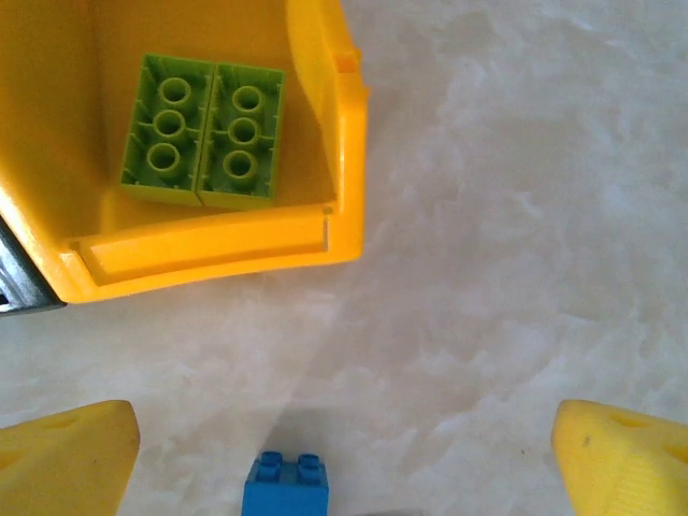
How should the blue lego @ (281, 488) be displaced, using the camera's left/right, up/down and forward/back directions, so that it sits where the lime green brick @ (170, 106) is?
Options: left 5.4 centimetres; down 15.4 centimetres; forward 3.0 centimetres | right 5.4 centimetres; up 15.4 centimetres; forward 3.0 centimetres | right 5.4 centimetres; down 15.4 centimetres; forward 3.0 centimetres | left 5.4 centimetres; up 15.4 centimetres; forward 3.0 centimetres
left 5.4 centimetres; up 15.4 centimetres; forward 3.0 centimetres
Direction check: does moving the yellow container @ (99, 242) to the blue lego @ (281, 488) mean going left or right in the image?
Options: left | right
right
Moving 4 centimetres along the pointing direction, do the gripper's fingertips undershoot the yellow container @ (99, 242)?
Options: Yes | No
Yes
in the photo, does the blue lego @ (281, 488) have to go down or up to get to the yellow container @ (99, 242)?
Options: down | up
up
